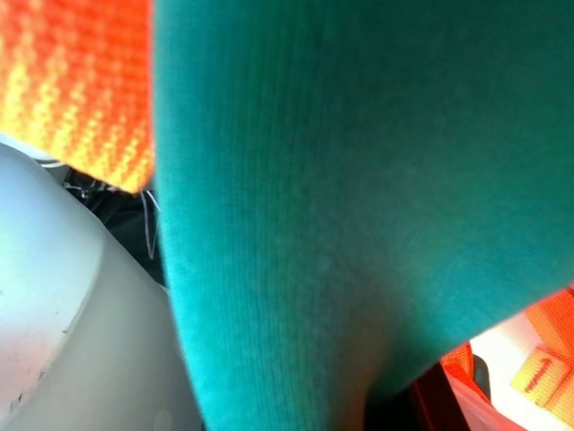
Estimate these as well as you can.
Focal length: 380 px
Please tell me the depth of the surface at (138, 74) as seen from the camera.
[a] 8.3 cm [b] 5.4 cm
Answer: [b] 5.4 cm
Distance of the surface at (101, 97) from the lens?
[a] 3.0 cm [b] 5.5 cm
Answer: [b] 5.5 cm
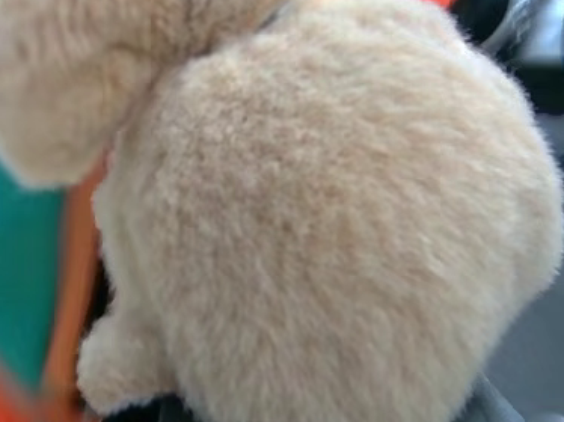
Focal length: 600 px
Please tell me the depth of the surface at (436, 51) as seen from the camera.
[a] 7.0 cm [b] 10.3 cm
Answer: [a] 7.0 cm
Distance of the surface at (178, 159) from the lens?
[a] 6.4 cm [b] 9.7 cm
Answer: [a] 6.4 cm
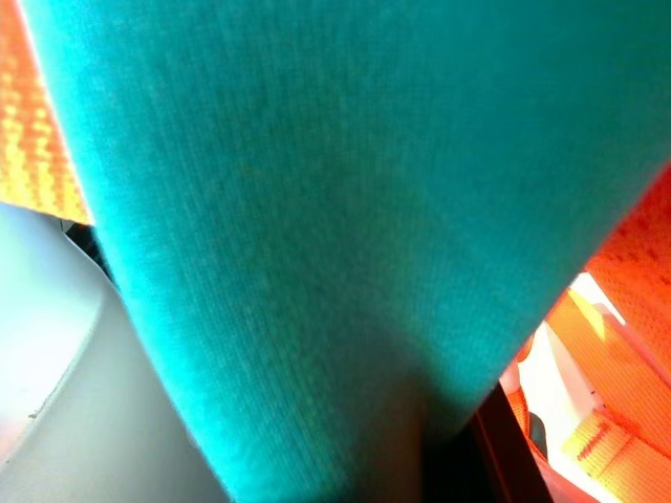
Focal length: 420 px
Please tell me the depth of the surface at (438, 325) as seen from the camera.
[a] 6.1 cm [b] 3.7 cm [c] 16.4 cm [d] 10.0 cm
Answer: [a] 6.1 cm
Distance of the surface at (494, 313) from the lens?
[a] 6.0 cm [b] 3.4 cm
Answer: [a] 6.0 cm
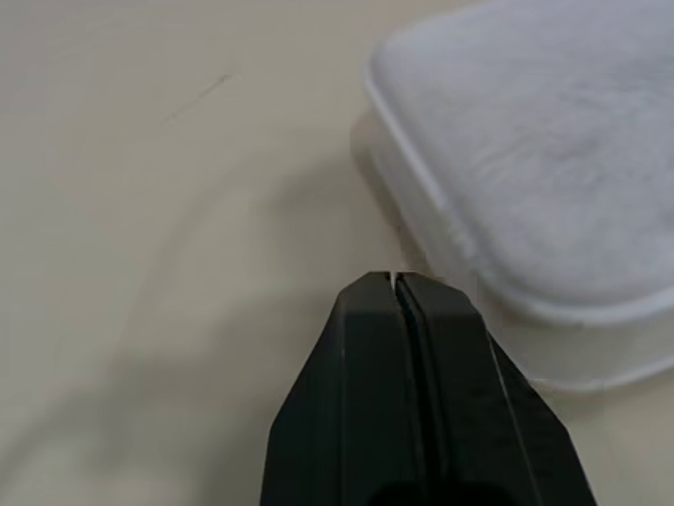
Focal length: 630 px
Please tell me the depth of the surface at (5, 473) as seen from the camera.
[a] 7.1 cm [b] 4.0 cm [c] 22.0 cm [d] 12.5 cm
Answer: [d] 12.5 cm
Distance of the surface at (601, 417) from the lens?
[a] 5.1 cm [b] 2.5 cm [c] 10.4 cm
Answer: [c] 10.4 cm
